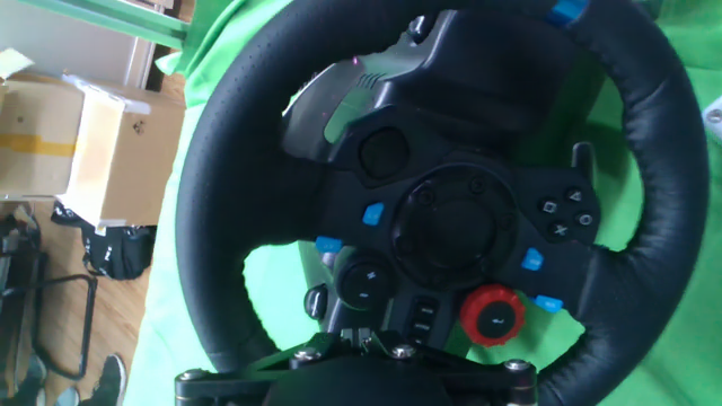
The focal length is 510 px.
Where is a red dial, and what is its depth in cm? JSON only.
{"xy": [492, 309], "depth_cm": 27.6}
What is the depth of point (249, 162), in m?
0.221
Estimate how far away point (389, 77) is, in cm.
31.1
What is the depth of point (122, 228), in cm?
200.1
